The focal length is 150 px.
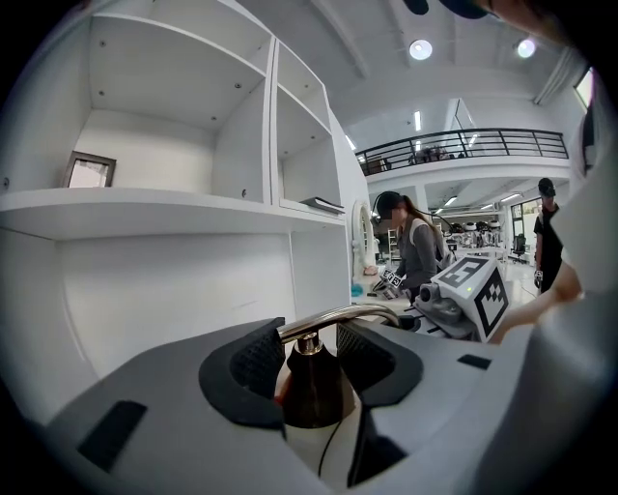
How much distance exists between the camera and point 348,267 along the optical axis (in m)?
0.462

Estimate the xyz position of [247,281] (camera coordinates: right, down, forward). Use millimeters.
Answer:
(-198, 111, 437)

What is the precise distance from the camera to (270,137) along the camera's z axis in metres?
0.219

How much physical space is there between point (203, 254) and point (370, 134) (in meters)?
5.181

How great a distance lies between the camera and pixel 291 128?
1.258ft

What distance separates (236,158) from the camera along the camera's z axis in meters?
0.257

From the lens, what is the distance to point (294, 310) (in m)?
0.600

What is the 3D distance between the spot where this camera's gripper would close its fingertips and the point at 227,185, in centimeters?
31.6

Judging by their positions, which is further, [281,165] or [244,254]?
[281,165]

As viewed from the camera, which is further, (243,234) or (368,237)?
(368,237)

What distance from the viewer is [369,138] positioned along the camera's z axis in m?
3.663

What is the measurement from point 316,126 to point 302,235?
38.1cm

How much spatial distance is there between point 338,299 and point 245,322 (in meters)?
0.318

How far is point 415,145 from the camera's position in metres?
3.006

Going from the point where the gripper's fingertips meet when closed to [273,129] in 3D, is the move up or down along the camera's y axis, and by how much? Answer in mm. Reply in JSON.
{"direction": "up", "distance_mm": 274}

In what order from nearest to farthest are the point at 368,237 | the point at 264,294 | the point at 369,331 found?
the point at 369,331 → the point at 264,294 → the point at 368,237

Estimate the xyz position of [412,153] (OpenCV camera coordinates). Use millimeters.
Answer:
(2817, -2572, 3086)

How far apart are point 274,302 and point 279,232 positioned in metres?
0.263

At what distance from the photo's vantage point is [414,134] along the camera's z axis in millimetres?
3065

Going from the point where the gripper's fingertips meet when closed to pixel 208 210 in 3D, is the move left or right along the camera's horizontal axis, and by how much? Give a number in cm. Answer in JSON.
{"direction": "left", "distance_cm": 13.3}

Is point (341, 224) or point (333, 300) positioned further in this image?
point (333, 300)

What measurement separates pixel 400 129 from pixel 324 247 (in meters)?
5.101

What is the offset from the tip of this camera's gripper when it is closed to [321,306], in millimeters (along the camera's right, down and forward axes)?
(35, 175, 421)

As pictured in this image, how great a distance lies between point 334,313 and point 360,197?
1.772 metres

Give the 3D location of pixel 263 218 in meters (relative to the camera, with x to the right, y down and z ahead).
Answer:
(-0.081, -0.051, 0.245)

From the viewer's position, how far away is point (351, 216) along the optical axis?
50.99 inches

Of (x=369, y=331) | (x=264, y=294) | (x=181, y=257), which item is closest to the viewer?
(x=369, y=331)
